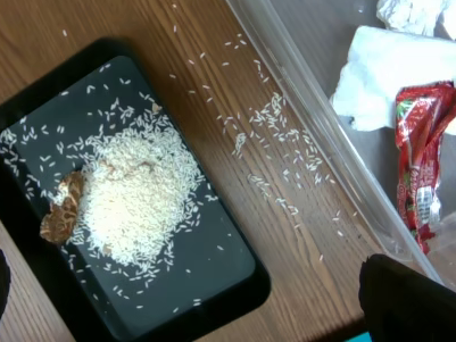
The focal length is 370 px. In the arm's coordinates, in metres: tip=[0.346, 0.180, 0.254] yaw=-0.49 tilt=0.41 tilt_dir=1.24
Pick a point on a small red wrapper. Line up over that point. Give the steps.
Small red wrapper: pixel (429, 105)
Spot straight below the gripper: (204, 159)
Error right in the image ≈ 0.181 m
Error up in the image ≈ 0.052 m
Image right, in the arm's axes = (cos(yaw), sin(yaw)) = (cos(-0.49), sin(-0.49)) = (0.882, -0.471)
Image up, in the arm's axes = (-sin(yaw), cos(yaw)) = (0.471, 0.882)
Move = error right × image right + error up × image up = 0.181 × (0.882, -0.471) + 0.052 × (0.471, 0.882) = (0.184, -0.039) m
New position = tip + move = (0.346, 0.180) + (0.184, -0.039) = (0.530, 0.141) m
Length of the move = √(0.184² + (-0.039)²) = 0.188 m
Already lined up (within 0.02 m)? 0.188 ≥ 0.02, so no
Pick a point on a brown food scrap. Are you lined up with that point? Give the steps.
Brown food scrap: pixel (60, 220)
Spot straight below the gripper: (204, 159)
Error right in the image ≈ -0.134 m
Error up in the image ≈ -0.058 m
Image right, in the arm's axes = (cos(yaw), sin(yaw)) = (cos(-0.49), sin(-0.49)) = (0.882, -0.471)
Image up, in the arm's axes = (-sin(yaw), cos(yaw)) = (0.471, 0.882)
Move = error right × image right + error up × image up = -0.134 × (0.882, -0.471) + (-0.058) × (0.471, 0.882) = (-0.146, 0.012) m
New position = tip + move = (0.346, 0.180) + (-0.146, 0.012) = (0.200, 0.192) m
Length of the move = √((-0.146)² + 0.012²) = 0.146 m
Lined up (within 0.02 m)? 0.146 ≥ 0.02, so no
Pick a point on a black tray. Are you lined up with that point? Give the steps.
Black tray: pixel (216, 274)
Spot straight below the gripper: (204, 159)
Error right in the image ≈ 0.012 m
Error up in the image ≈ -0.112 m
Image right, in the arm's axes = (cos(yaw), sin(yaw)) = (cos(-0.49), sin(-0.49)) = (0.882, -0.471)
Image up, in the arm's axes = (-sin(yaw), cos(yaw)) = (0.471, 0.882)
Move = error right × image right + error up × image up = 0.012 × (0.882, -0.471) + (-0.112) × (0.471, 0.882) = (-0.042, -0.104) m
New position = tip + move = (0.346, 0.180) + (-0.042, -0.104) = (0.304, 0.076) m
Length of the move = √((-0.042)² + (-0.104)²) = 0.112 m
Lined up (within 0.02 m)? 0.112 ≥ 0.02, so no
